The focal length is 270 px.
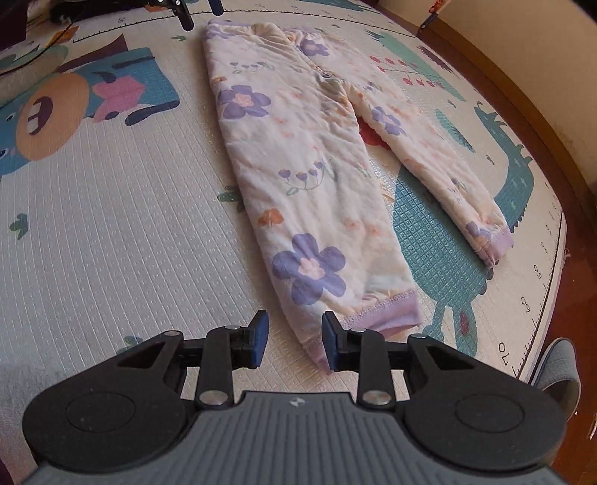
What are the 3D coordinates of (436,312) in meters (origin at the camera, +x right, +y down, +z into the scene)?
(0.132, 0.057, 0.230)

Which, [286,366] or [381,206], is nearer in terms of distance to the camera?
[286,366]

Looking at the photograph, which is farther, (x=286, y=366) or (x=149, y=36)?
(x=149, y=36)

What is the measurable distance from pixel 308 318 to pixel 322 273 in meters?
0.033

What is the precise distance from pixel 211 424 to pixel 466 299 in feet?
0.927

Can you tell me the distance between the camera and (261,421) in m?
0.049

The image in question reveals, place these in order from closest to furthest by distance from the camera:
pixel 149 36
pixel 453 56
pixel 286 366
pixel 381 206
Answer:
pixel 286 366 → pixel 381 206 → pixel 149 36 → pixel 453 56

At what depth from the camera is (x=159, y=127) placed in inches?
8.76

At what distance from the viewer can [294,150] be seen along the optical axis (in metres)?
0.228

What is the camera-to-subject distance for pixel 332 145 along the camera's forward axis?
0.248m

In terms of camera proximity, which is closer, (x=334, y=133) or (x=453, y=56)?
(x=334, y=133)

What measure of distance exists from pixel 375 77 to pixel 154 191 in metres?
0.356

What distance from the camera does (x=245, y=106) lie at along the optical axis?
236 mm

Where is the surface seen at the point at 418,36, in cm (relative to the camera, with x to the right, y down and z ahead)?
(52.0, -90.0, 81.1)

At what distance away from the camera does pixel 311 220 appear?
205 mm

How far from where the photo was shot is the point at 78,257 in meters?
0.157

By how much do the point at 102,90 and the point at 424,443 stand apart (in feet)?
1.244

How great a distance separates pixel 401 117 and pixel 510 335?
0.313 meters

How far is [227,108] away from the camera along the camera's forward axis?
23.0cm

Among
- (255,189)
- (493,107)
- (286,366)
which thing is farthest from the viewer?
(493,107)

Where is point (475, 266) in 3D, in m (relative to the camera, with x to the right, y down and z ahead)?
(0.211, 0.018, 0.274)

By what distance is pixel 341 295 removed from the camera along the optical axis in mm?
185

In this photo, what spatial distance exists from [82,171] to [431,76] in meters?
0.711
